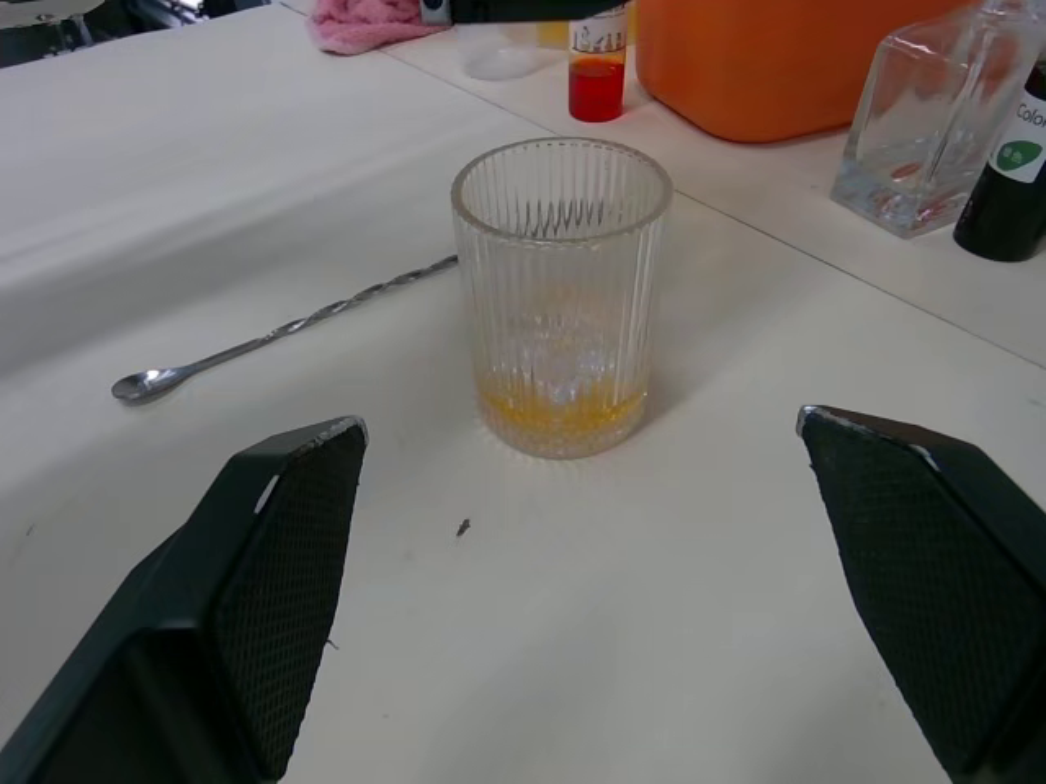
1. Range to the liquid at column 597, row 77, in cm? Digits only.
42
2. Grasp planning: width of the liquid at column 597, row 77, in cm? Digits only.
4
